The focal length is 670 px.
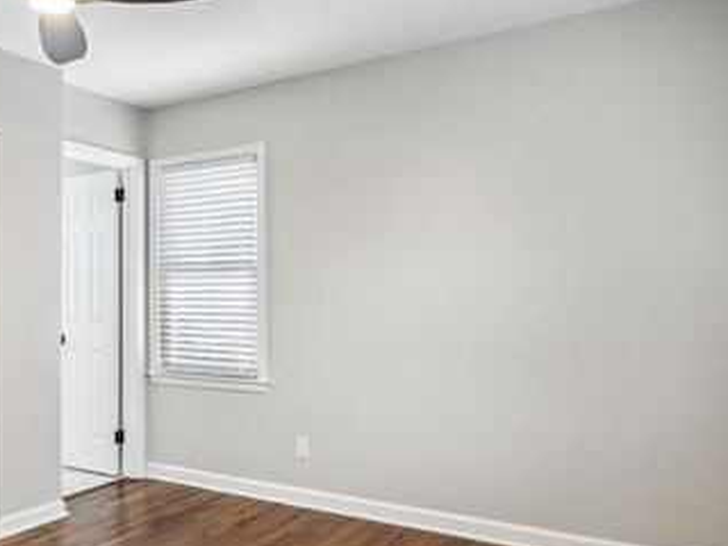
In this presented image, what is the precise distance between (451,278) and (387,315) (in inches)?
16.5

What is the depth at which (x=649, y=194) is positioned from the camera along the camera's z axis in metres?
3.17

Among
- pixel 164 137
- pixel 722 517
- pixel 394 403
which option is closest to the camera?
pixel 722 517

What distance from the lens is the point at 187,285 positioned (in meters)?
4.45

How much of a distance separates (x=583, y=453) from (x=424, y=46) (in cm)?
221

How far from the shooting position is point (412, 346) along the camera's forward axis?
12.1 feet

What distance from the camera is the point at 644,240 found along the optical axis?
3179 millimetres

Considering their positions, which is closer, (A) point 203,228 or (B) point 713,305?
(B) point 713,305

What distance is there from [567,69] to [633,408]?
5.29 feet

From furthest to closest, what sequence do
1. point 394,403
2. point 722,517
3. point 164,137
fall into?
point 164,137
point 394,403
point 722,517

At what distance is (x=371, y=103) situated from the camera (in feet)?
12.6

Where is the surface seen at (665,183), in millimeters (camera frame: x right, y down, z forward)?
(1316, -396, 3145)

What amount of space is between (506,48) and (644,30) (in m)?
0.62

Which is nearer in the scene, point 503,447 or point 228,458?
point 503,447

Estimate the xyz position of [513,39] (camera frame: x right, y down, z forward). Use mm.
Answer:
(726, -1164, 3471)

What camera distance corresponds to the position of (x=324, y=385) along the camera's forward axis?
3952mm

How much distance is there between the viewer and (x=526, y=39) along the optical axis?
3440 mm

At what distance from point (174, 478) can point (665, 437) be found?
299cm

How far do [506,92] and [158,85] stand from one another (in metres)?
2.10

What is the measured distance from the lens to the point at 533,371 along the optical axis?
11.1 feet

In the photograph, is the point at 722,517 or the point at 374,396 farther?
the point at 374,396

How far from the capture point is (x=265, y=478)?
4.12m

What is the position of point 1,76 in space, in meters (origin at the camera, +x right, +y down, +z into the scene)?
(-1.94, -1.05, 3.40)
